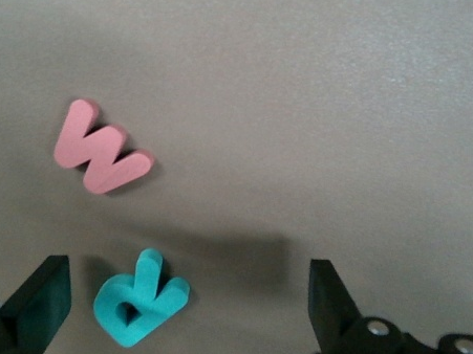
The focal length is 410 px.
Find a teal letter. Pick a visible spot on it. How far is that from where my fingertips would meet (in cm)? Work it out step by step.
Where the fingertips would meet: pixel (190, 279), depth ≈ 16.4 cm
Teal letter: pixel (140, 300), depth ≈ 15.4 cm
Forward = object depth − fingertip depth = 15.4 − 16.4 = -1.0 cm
Right of the fingertips ≈ -1.9 cm
Down from the fingertips ≈ 0.4 cm
Straight-line distance = √(forward² + right² + down²) = √((-1.0)² + (-1.9)² + 0.4²) = 2.2 cm
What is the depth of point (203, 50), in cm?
14.7
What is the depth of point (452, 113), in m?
0.153
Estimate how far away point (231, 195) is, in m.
0.156
